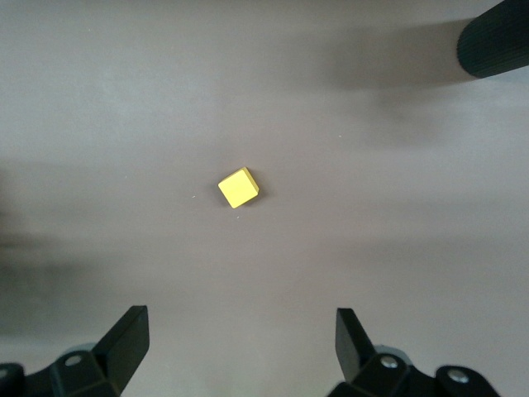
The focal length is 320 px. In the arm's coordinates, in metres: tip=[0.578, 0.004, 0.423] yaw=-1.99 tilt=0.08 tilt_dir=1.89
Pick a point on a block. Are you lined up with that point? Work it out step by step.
Block: pixel (240, 188)
Going straight down, the gripper lands at: (271, 193)
Error right in the picture ≈ -0.049 m
Error up in the picture ≈ 0.017 m
Picture right, in the arm's axes = (cos(yaw), sin(yaw)) = (cos(-1.99), sin(-1.99)) = (-0.407, -0.913)
Picture up, in the arm's axes = (-sin(yaw), cos(yaw)) = (0.913, -0.407)
Move = error right · picture right + error up · picture up = -0.049 · (-0.407, -0.913) + 0.017 · (0.913, -0.407) = (0.035, 0.038) m
New position = tip + move = (0.578, 0.004) + (0.035, 0.038) = (0.613, 0.042) m
Length of the move = √(0.035² + 0.038²) = 0.052 m
Lined up (within 0.02 m)? 0.052 ≥ 0.02, so no
